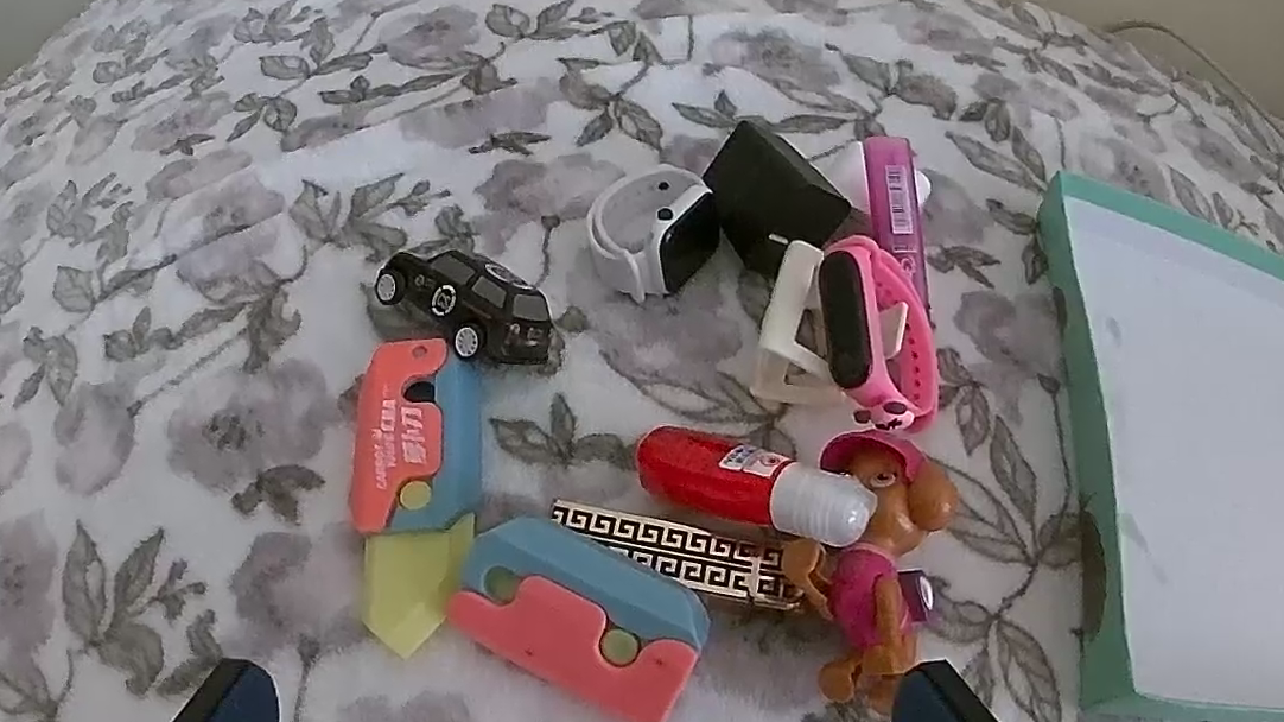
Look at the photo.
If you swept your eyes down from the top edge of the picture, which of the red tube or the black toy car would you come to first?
the black toy car
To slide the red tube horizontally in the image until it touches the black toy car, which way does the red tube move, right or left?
left
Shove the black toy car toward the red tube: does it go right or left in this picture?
right
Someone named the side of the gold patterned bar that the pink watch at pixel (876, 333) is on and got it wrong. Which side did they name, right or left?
left
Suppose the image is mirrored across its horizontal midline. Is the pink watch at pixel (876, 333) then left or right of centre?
right
